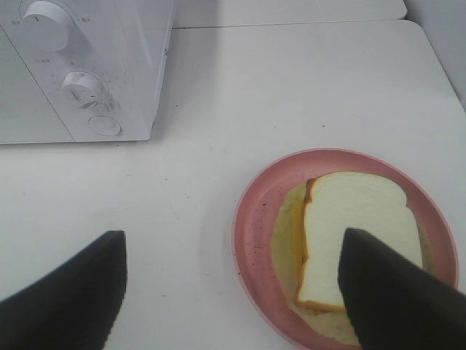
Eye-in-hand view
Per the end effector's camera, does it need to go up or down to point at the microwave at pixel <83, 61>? up
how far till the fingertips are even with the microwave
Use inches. 10.2in
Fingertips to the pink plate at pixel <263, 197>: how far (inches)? 10.8in
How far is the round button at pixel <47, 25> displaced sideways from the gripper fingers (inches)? 5.7in left
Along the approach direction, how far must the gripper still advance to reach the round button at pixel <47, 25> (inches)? 8.6in
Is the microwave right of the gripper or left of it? left
